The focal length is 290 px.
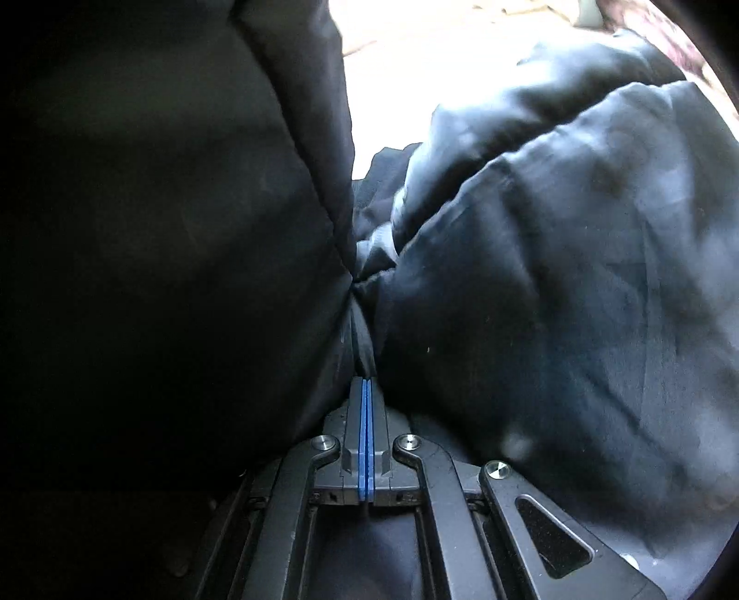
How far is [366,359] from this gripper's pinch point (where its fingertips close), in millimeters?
17

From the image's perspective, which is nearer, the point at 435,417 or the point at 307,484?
the point at 307,484

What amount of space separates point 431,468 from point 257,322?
60 millimetres

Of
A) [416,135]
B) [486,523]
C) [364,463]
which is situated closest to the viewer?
[486,523]

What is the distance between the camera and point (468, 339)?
0.276ft

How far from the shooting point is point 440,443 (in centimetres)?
8.8

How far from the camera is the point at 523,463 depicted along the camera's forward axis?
66 mm

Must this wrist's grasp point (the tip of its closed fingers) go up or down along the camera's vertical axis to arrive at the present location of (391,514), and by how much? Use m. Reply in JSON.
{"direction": "down", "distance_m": 0.026}

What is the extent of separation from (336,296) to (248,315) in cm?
4.1

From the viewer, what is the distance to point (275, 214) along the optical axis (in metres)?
0.062

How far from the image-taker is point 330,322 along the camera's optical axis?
97mm

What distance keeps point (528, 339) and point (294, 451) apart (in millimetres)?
75

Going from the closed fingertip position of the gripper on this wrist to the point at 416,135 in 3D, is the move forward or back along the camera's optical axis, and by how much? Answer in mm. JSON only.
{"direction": "forward", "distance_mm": 93}

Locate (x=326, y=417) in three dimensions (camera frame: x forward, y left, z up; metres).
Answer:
(0.095, 0.013, -0.037)

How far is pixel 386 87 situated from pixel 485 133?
1.142 feet

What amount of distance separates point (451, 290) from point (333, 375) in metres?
0.051

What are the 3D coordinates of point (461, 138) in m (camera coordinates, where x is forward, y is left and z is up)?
(0.081, -0.034, 0.062)

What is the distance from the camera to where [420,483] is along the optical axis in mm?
67

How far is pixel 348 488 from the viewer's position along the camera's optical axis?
0.219 feet

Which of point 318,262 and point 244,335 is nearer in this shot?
point 244,335

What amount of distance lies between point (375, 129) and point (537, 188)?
25.7 cm

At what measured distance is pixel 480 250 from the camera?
0.079 meters

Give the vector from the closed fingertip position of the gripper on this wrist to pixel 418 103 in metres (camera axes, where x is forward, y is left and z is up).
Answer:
(0.118, -0.059, 0.271)

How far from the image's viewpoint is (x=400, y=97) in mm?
272

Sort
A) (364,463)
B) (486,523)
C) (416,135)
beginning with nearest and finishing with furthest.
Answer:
(486,523)
(364,463)
(416,135)

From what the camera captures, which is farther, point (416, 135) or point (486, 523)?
point (416, 135)

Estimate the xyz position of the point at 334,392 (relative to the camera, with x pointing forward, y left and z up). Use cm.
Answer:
(10.2, 1.1, -2.9)
